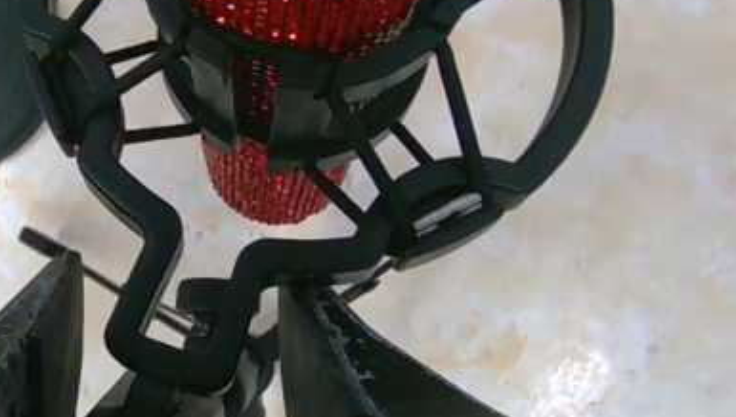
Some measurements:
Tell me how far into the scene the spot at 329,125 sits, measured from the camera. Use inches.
approximately 5.3 in
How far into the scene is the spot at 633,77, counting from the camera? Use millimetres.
approximately 369 mm
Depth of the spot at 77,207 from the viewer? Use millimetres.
approximately 367 mm
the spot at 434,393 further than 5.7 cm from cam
yes
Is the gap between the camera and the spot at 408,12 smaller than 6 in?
yes
